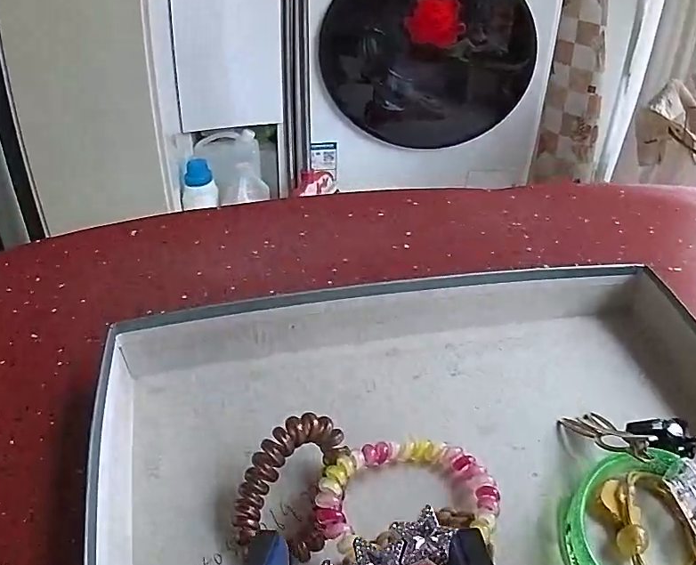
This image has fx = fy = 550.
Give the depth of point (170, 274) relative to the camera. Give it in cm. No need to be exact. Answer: Roughly 33 cm from the viewpoint.
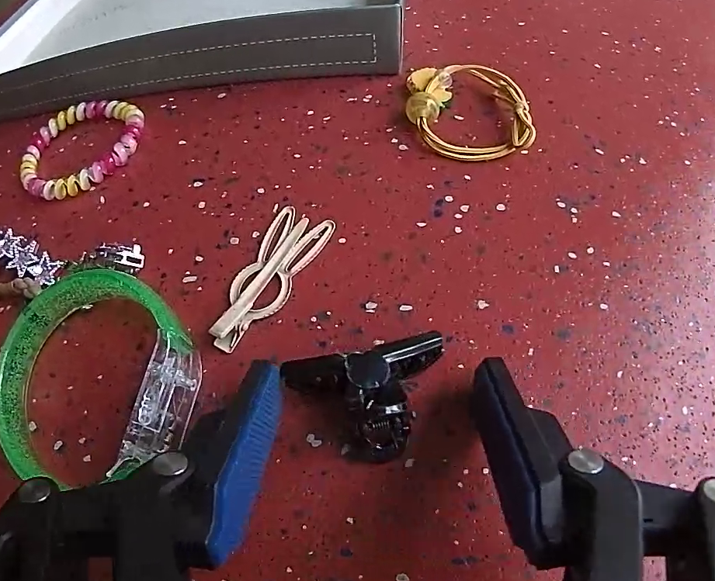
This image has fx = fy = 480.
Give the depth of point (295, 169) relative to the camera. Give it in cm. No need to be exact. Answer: Roughly 18 cm from the viewpoint.
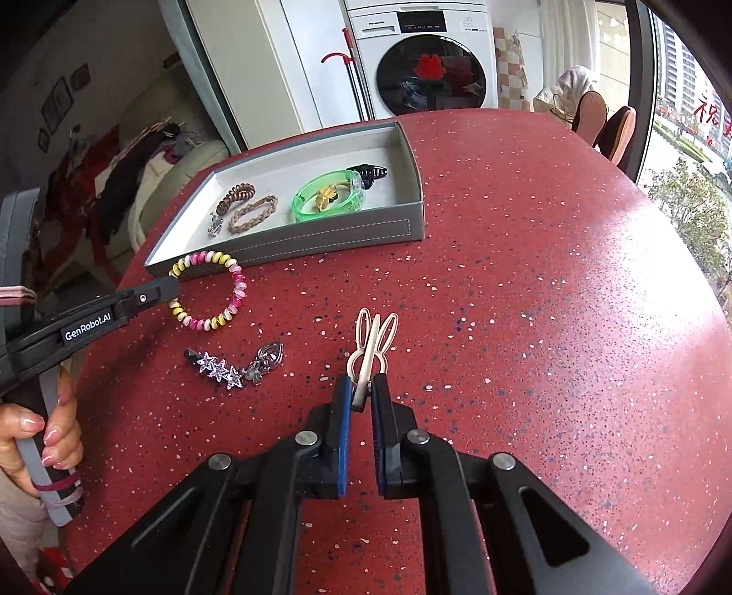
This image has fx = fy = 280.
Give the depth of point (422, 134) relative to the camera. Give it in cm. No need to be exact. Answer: Roughly 35 cm from the viewpoint.
